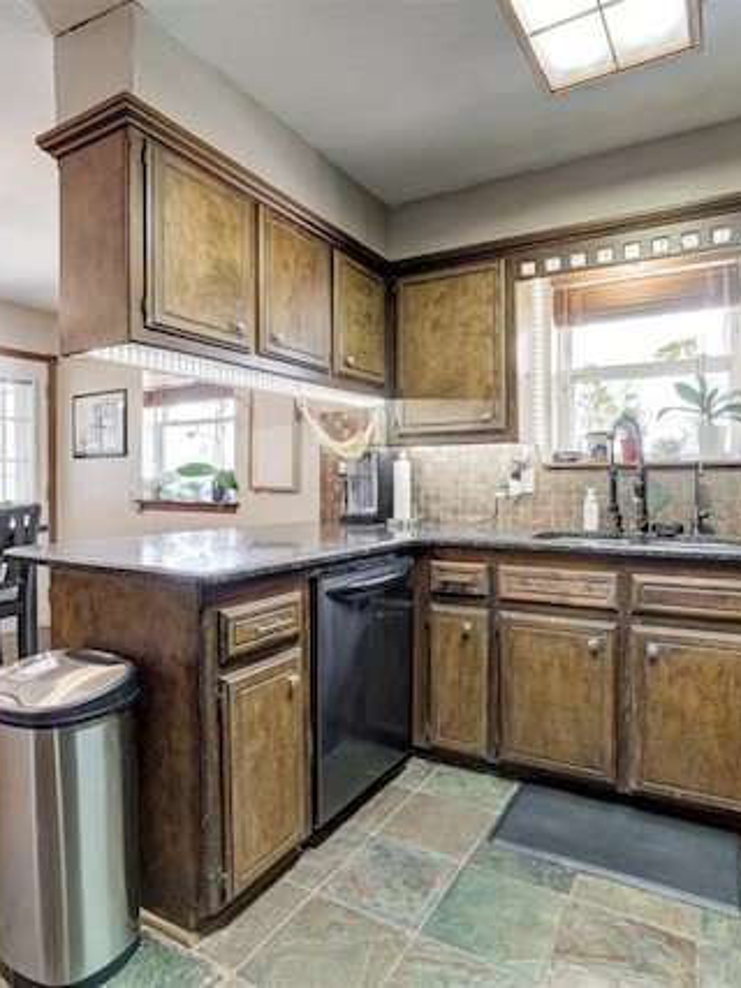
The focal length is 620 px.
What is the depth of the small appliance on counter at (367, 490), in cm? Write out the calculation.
Edges: (370, 449), (369, 524)
Physical size ≈ 36.8 cm
Apparent size = sqrt((370 - 369)^2 + (524 - 449)^2) = 75 px
Distance from the camera = focal length * physical size / apparent size = 620 * 36.8 / 75 = 304.2 cm
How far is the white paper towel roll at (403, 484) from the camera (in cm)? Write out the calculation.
Edges: (401, 454), (405, 524)
Physical size ≈ 33.8 cm
Apparent size = sqrt((405 - 401)^2 + (524 - 454)^2) = 70 px
Distance from the camera = focal length * physical size / apparent size = 620 * 33.8 / 70 = 299.4 cm
